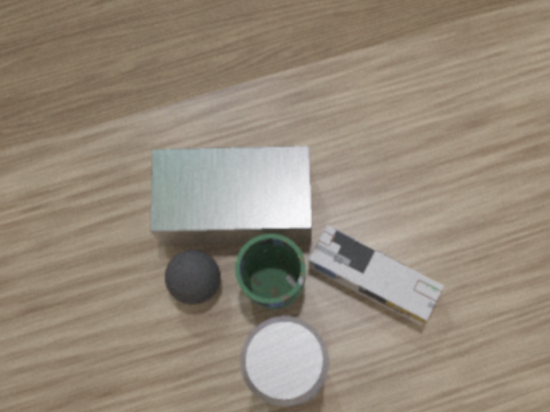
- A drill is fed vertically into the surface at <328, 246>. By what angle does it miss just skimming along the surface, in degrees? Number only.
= 90
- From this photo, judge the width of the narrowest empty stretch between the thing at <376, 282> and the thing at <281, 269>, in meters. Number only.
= 0.005
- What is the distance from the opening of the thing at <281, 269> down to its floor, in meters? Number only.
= 0.055
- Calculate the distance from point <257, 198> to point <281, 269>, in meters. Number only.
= 0.066
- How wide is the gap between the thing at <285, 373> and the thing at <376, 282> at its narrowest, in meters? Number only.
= 0.053
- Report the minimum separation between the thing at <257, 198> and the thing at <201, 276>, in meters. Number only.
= 0.009
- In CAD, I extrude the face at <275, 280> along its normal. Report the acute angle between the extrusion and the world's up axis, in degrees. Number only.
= 0
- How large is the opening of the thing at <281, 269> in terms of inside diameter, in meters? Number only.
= 0.044
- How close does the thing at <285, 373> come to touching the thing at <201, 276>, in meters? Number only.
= 0.056
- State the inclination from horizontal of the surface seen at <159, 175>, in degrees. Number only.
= 1
